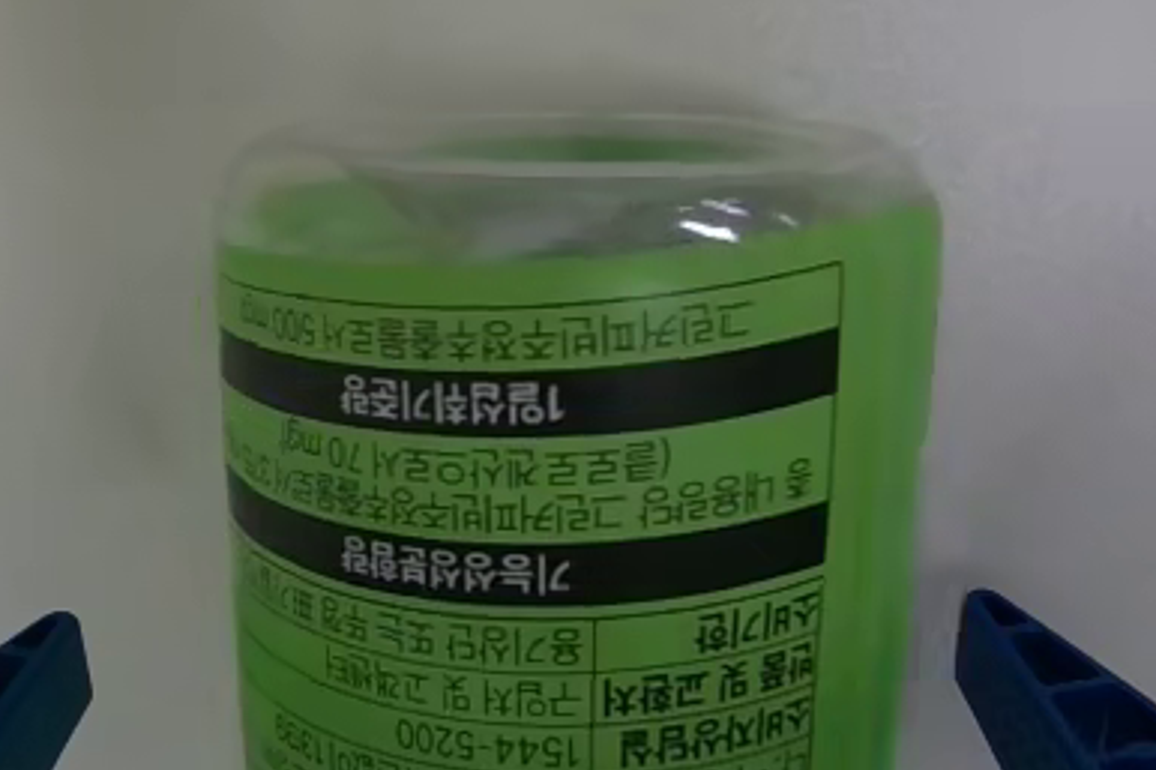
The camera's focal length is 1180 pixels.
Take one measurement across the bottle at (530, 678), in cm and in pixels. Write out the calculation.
Physical size ~ 5.6 cm
Opposite edges: (241, 678), (899, 678)
Size in pixels = 899 - 241 = 658 px
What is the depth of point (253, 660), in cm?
10.0
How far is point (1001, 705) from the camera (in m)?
0.124
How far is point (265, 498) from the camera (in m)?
0.093
